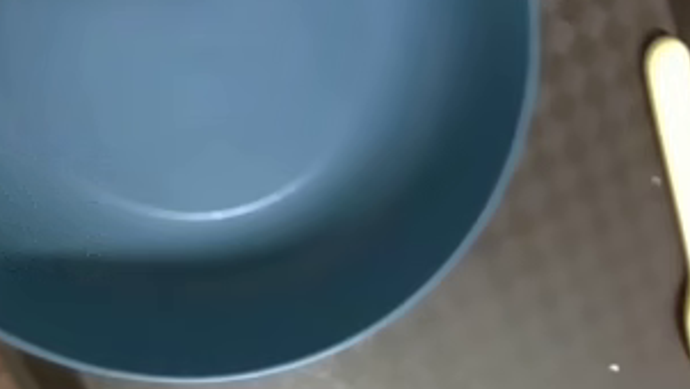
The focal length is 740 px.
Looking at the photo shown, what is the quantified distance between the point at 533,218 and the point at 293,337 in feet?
0.389

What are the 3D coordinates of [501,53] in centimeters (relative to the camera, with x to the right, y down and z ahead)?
(5.2, -4.6, 24.6)

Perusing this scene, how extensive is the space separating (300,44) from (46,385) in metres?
0.142

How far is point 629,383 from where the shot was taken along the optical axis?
1.052ft

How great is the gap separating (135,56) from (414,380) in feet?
0.510

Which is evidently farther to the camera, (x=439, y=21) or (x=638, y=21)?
(x=638, y=21)

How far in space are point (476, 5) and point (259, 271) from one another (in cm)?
11.6

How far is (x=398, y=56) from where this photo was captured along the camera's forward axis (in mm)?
274

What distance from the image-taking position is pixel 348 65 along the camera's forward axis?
0.272 m

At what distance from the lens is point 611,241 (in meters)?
0.312

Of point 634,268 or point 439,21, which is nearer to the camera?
point 439,21

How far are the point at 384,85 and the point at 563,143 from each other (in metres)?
0.081

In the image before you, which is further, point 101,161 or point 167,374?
point 101,161

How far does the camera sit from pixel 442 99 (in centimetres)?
26.3

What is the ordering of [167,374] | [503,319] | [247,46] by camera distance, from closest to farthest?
[167,374] < [247,46] < [503,319]

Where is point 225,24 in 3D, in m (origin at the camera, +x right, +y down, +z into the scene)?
(-0.039, -0.056, 0.257)

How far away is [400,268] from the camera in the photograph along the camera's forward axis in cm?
24.3

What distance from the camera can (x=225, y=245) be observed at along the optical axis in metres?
0.260

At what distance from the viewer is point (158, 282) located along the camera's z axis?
24.6 cm

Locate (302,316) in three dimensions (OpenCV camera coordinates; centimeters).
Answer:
(-1.3, 4.0, 24.3)

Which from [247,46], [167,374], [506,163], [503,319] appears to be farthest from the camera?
[503,319]

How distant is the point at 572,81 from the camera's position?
0.301m

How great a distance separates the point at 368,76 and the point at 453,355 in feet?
0.374
